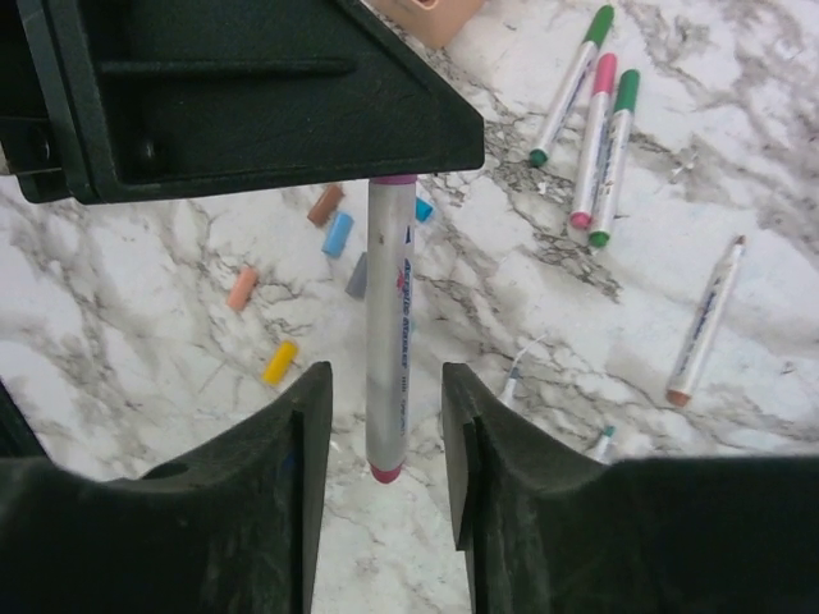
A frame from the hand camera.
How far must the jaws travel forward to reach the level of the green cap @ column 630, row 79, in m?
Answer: Approximately 0.248 m.
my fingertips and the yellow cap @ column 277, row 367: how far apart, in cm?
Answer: Approximately 21.9 cm.
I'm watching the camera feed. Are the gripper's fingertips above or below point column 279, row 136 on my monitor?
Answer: Below.
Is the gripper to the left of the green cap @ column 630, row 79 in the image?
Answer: Yep.
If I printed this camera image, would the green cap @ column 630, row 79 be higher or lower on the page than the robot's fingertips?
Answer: Higher.
